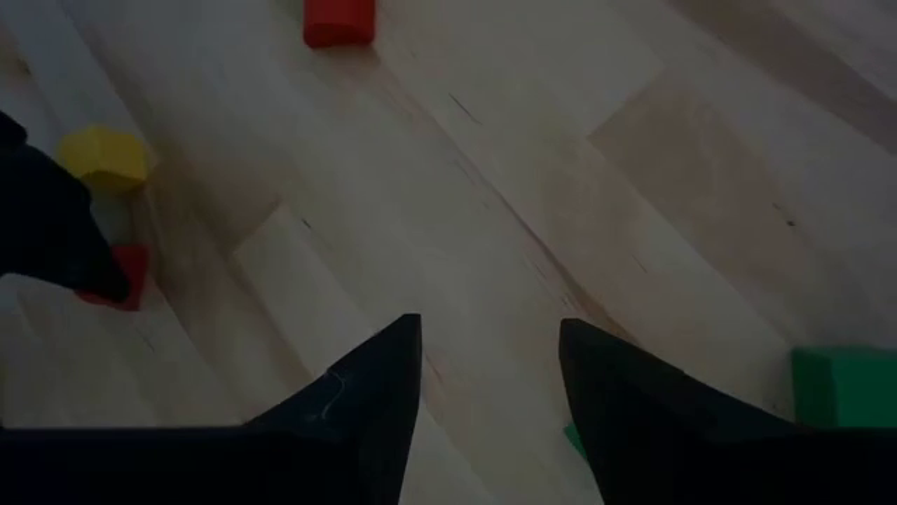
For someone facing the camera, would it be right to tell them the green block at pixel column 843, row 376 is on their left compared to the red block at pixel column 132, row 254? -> yes
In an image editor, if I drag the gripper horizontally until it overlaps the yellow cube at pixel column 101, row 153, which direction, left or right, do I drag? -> left
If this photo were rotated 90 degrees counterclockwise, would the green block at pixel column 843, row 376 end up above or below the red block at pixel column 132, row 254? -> above
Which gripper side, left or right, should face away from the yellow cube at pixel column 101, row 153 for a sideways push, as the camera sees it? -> right
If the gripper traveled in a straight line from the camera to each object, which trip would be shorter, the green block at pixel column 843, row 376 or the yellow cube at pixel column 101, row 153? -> the green block
